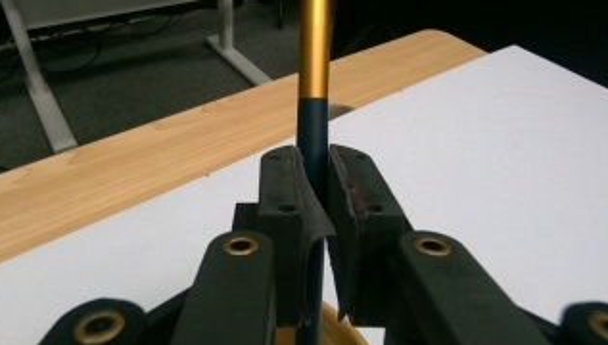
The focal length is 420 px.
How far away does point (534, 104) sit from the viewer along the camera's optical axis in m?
0.402

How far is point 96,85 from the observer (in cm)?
153.1

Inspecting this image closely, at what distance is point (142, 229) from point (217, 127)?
13.5cm

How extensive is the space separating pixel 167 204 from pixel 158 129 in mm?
108

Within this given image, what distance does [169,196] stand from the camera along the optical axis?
27.1 centimetres

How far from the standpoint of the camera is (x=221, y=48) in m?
1.778

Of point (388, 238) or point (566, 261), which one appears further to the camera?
point (566, 261)

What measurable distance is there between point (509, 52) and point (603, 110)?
11.3 centimetres

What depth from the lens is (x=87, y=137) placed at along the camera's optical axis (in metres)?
1.316

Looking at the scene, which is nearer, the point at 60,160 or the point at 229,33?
the point at 60,160

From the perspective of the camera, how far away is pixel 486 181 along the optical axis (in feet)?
1.048

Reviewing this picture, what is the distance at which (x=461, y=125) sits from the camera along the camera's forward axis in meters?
0.367

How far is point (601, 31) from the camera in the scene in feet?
2.237

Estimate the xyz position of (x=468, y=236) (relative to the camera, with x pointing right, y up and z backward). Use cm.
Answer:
(10.5, -4.1, -27.7)

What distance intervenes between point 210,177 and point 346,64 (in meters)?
0.242

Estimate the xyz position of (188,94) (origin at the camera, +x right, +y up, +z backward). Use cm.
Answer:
(-44.4, 29.9, -155.8)

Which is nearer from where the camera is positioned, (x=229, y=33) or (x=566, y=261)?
(x=566, y=261)

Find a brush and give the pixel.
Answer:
(315, 56)
